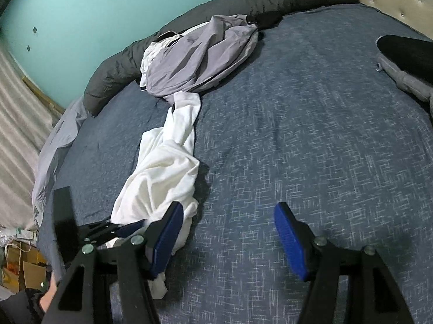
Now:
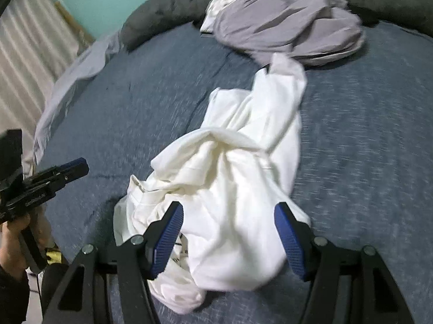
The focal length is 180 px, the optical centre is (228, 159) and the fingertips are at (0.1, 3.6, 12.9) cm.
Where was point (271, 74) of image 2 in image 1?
[176, 109]
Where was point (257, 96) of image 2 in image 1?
[166, 129]
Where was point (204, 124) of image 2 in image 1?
[138, 159]
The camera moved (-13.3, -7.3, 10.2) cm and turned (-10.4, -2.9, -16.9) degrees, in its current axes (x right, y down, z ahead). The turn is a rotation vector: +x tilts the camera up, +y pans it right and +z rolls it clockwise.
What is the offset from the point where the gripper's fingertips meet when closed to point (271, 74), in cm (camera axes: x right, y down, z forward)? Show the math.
Match in image 1: (176, 109)
Lens distortion: too large to triangulate
Depth by eye ≈ 28.7 cm
Right of the camera ≈ 7.6 cm
Down from the camera ≈ -15.0 cm
Offset = (right, down, depth) - fingertips = (7.6, -15.0, 28.7) - (0.1, 3.6, 12.9) = (7.5, -18.6, 15.8) cm
Between the fingers? no
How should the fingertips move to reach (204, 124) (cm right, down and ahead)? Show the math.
Match in image 1: (138, 159)
Lens distortion: too large to triangulate
Depth by eye ≈ 28.5 cm
Right of the camera ≈ -3.9 cm
Down from the camera ≈ -5.7 cm
Offset = (right, down, depth) - fingertips = (-3.9, -5.7, 28.5) - (0.1, 3.6, 12.9) = (-4.0, -9.3, 15.6) cm
Between the fingers? no
